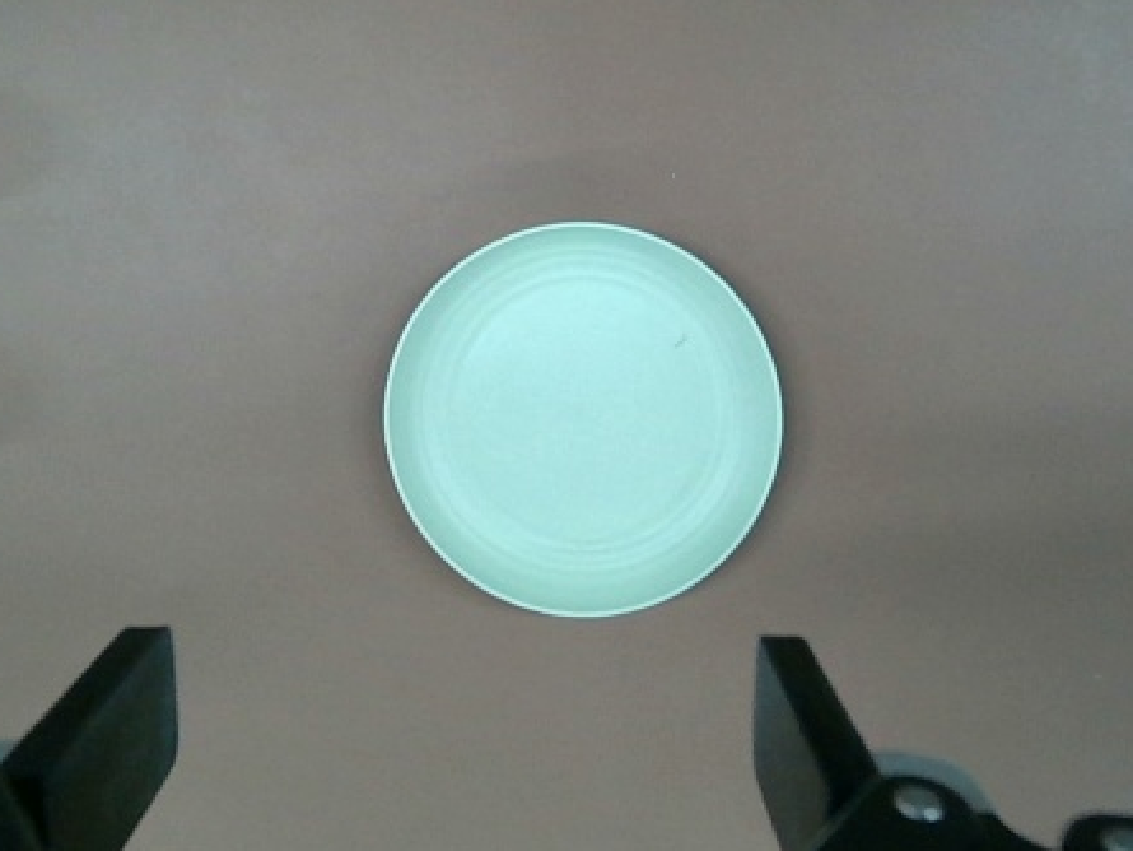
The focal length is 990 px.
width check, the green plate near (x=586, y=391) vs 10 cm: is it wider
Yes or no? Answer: yes
